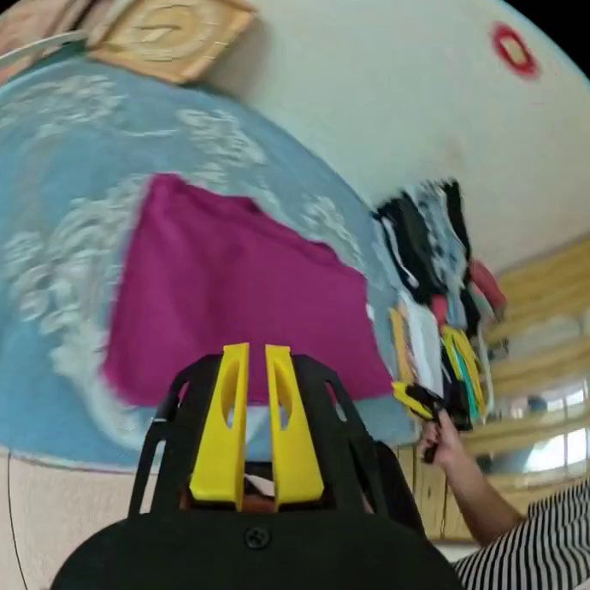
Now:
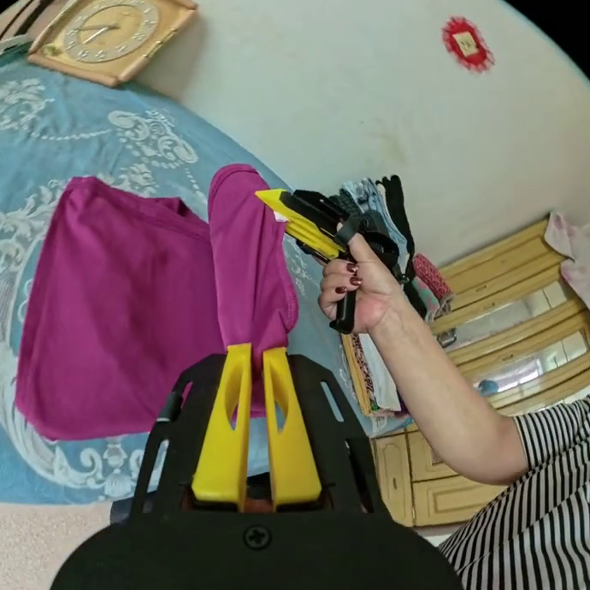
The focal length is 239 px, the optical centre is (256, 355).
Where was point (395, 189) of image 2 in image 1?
[454, 194]
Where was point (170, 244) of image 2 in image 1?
[243, 239]
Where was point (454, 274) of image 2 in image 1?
[511, 283]
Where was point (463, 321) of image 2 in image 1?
[515, 332]
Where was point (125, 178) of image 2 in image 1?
[200, 175]
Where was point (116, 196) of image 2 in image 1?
[195, 192]
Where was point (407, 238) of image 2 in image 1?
[464, 243]
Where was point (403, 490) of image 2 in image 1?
[436, 499]
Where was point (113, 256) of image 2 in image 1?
[193, 248]
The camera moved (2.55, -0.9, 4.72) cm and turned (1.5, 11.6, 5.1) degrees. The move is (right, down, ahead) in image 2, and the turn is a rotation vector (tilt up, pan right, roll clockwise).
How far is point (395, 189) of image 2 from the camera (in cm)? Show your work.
Same point in image 1: (454, 194)
Lens distortion: too large to triangulate
Depth by eye ≈ 102.1 cm
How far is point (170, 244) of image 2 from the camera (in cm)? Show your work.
Same point in image 1: (243, 239)
Lens distortion: too large to triangulate
Depth by eye ≈ 47.0 cm
